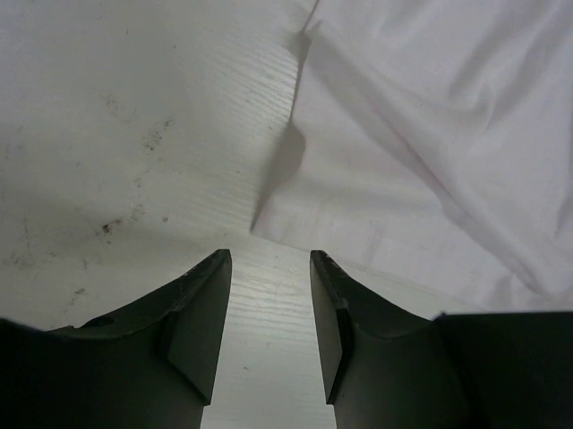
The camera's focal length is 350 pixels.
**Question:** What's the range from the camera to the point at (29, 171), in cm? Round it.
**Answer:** 15 centimetres

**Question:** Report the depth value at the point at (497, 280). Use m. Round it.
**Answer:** 0.25 metres

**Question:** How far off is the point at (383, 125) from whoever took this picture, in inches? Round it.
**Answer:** 8 inches

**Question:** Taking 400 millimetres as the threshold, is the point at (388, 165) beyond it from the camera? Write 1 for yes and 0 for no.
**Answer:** 0

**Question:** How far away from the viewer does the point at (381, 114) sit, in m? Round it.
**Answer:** 0.19 metres

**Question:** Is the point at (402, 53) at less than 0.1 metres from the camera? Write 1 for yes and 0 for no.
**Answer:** 0

